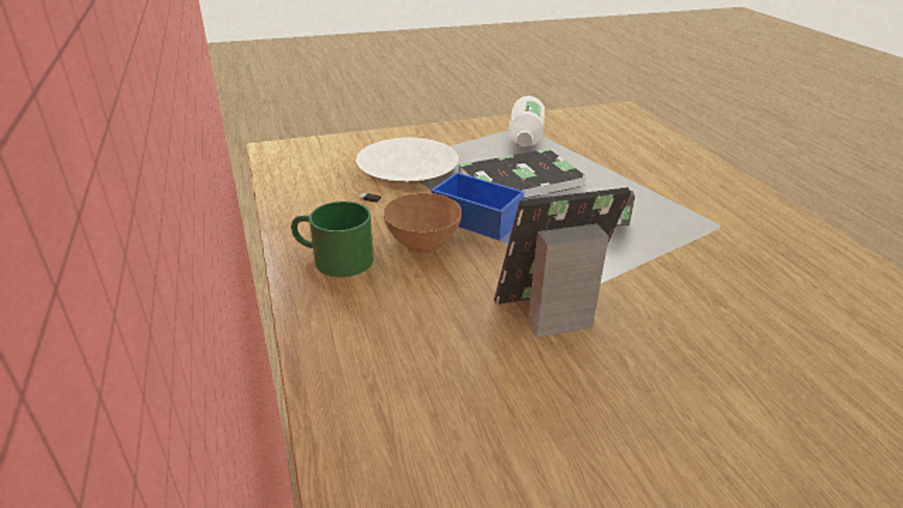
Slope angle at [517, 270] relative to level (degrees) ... 72
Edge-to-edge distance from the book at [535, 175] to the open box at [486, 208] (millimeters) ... 12
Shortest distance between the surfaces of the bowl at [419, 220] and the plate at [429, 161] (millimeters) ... 124
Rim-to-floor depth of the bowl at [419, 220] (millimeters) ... 53
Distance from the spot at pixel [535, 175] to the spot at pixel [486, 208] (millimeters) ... 205
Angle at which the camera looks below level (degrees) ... 33
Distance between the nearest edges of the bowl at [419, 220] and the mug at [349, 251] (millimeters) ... 24
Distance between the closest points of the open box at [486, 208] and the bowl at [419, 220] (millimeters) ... 12
